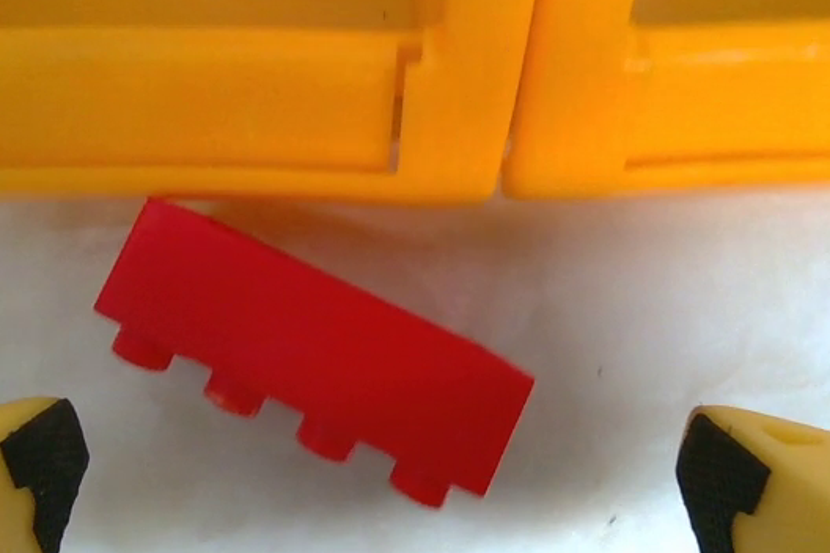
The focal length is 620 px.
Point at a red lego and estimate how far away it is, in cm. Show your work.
Location: (305, 360)
Opposite edges: (115, 264), (505, 450)
Span in the image = sqrt((505 - 115)^2 + (450 - 264)^2) = 432 px
Real span ≈ 6.9 cm
Depth = focal length * real span / span in the image = 620 * 6.9 / 432 = 9.9 cm
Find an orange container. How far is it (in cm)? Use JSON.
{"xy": [164, 117], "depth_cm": 8.7}
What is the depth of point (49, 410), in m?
0.086
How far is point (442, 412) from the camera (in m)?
0.097
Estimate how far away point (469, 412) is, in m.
0.097
